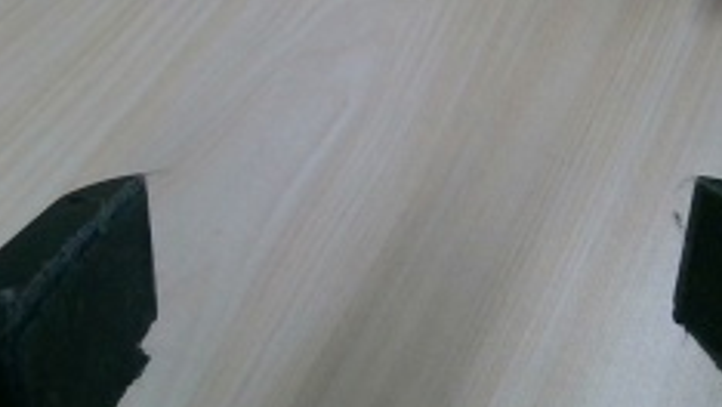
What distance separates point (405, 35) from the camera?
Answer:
23.5 cm
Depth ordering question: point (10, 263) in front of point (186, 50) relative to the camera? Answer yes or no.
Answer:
Yes
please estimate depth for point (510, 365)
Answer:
19.3 cm
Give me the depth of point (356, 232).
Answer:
20.7 cm
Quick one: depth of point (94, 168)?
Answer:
21.1 cm
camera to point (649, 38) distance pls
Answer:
23.8 cm
